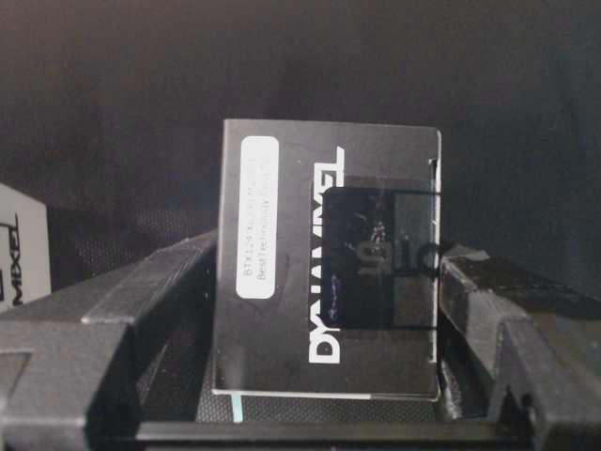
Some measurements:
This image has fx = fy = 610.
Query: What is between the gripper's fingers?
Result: A dark printed box
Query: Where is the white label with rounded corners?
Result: It is on the left part of the dark box's face.
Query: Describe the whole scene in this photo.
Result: A dark box with printing and a pale label sits in the middle of the view, between two dark gripper fingers. The background is a dark surface, and part of a lighter box with black lettering shows at the left edge.
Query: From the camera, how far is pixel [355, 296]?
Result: 13.2 centimeters
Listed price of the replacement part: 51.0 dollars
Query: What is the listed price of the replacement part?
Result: The listed price of the replacement part is 51.0 dollars.
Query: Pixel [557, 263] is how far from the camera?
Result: 18.5 centimeters
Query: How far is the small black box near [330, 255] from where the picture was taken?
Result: 13.3 centimeters
